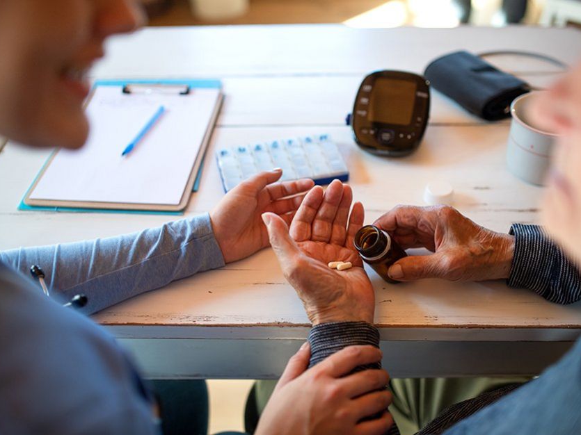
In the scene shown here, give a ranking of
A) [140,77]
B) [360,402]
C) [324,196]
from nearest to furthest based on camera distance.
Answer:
[360,402] → [324,196] → [140,77]

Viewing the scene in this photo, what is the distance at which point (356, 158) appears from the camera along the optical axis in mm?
995

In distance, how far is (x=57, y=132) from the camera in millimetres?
518

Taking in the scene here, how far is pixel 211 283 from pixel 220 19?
8.43 ft

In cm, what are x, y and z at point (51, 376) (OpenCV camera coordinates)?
(-21, 14, 48)

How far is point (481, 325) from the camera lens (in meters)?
0.71

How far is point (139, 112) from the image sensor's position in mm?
1109

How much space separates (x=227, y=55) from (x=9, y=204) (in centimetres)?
62

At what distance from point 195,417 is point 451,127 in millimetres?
718

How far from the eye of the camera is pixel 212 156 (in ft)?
3.32

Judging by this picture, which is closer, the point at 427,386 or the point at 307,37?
the point at 427,386

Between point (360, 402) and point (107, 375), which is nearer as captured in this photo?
point (107, 375)

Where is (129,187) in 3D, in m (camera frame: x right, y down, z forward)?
(-0.27, -0.05, 0.94)

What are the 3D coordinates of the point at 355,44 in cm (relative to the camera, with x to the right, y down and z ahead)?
(16, -42, 133)

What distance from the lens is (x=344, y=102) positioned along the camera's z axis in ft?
3.72

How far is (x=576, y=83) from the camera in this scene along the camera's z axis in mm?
387

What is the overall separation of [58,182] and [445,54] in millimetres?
872

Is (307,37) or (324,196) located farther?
(307,37)

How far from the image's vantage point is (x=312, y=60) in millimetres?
1271

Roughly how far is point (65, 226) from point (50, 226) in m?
0.02

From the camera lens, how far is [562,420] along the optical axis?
418 mm

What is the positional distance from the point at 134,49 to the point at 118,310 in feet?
2.65

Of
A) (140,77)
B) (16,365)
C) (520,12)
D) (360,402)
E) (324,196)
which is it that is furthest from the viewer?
(520,12)
